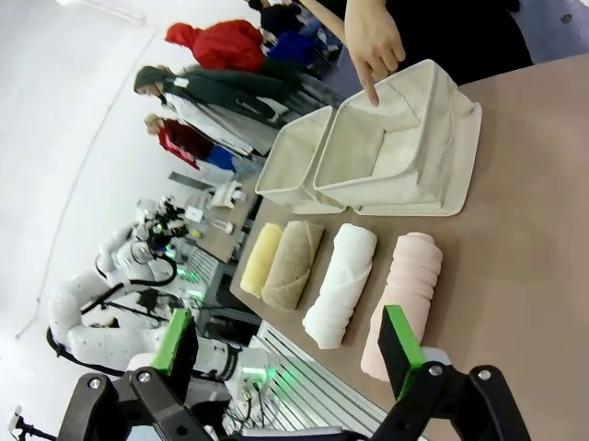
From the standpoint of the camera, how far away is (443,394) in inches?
3.36

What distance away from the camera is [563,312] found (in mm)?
284

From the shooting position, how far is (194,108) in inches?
79.70

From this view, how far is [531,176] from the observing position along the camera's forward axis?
1.247 ft

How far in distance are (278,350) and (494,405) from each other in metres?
1.040

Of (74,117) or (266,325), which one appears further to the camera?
(74,117)

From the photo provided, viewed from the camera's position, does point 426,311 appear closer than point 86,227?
Yes

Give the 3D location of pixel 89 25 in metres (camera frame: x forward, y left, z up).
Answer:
(3.779, 3.150, 3.100)

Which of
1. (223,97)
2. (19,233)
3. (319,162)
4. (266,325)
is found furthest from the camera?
(19,233)

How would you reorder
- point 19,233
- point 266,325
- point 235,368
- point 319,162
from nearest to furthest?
1. point 319,162
2. point 235,368
3. point 266,325
4. point 19,233

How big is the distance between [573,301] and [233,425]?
1143 mm

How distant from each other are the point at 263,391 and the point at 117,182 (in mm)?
4427

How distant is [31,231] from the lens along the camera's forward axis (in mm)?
3737

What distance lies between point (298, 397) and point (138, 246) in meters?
0.731

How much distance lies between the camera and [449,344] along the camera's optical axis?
0.408 metres

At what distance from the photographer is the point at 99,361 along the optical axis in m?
0.783

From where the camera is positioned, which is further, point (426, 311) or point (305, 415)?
point (305, 415)

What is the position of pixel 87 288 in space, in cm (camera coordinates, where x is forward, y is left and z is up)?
(91.6, 65.9, -19.4)

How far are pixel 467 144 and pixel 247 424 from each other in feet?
3.447

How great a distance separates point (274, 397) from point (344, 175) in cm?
70.5

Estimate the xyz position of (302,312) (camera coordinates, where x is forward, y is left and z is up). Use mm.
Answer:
(749, -16, -196)

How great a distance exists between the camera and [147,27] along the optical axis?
13.731 feet

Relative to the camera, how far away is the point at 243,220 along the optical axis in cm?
213.8
